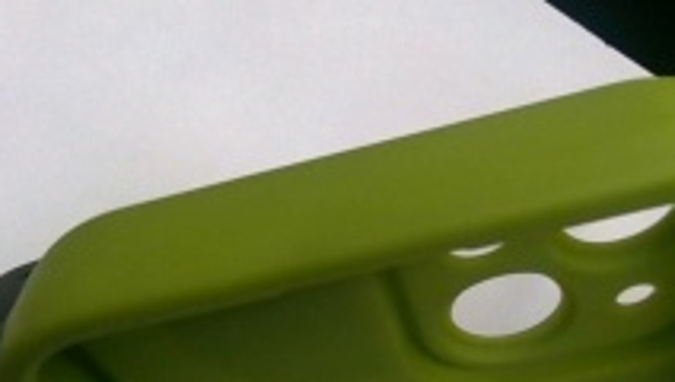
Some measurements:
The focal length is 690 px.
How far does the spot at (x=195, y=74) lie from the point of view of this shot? about 29.5 cm
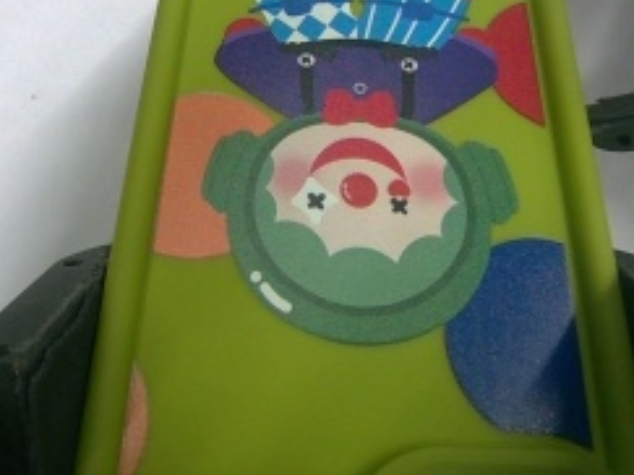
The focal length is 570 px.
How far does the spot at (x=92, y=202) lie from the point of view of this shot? about 15.3 cm
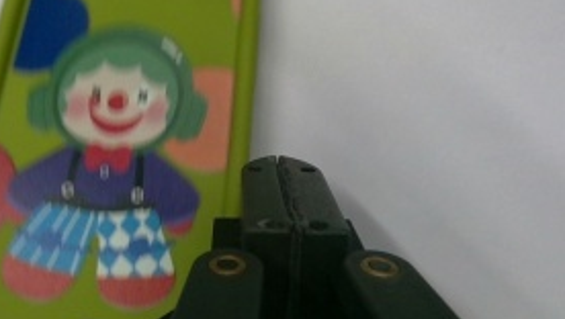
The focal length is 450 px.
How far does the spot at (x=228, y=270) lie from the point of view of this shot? about 6.6 cm
